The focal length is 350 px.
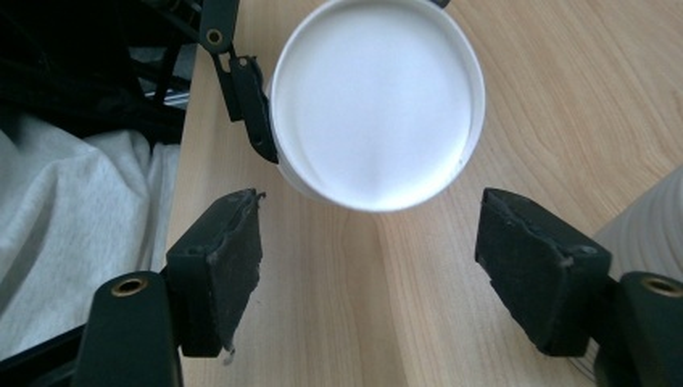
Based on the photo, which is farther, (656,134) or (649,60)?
(649,60)

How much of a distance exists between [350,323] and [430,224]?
0.238ft

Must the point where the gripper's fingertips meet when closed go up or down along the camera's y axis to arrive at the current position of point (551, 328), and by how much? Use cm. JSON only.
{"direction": "down", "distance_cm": 2.1}

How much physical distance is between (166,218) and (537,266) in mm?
225

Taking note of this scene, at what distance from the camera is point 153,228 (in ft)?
0.759

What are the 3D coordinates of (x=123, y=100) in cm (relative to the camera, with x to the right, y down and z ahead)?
(-17.7, -7.5, 28.3)

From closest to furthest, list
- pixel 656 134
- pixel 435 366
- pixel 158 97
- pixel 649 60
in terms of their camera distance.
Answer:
pixel 435 366
pixel 656 134
pixel 649 60
pixel 158 97

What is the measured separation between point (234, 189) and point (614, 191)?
0.234 m

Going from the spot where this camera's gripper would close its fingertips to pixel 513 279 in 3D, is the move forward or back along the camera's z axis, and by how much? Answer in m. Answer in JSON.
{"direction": "back", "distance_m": 0.029}

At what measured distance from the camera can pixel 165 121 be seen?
303 mm

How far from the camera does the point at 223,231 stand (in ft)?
0.249

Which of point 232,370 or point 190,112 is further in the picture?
point 190,112

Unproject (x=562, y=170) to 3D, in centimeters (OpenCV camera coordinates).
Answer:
(13.7, -1.4, 21.4)

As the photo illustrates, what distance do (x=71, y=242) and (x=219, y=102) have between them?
141 mm

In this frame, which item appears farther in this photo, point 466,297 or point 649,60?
point 649,60

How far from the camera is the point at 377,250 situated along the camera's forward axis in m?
0.202

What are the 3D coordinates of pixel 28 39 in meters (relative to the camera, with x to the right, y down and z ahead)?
(-0.216, -0.106, 0.241)

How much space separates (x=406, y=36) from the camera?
0.113 meters

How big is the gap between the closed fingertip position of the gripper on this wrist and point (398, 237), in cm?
9.7

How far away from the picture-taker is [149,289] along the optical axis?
0.065 metres

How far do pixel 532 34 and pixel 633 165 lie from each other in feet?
0.432

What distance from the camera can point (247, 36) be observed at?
31.7 cm

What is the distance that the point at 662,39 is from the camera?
259mm

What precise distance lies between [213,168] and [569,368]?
0.772 ft

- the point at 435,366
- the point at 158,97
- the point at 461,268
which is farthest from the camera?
the point at 158,97

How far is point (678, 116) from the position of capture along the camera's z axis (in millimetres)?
224

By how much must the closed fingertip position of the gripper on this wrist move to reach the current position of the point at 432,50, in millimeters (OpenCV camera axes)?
(21, -53, 2)
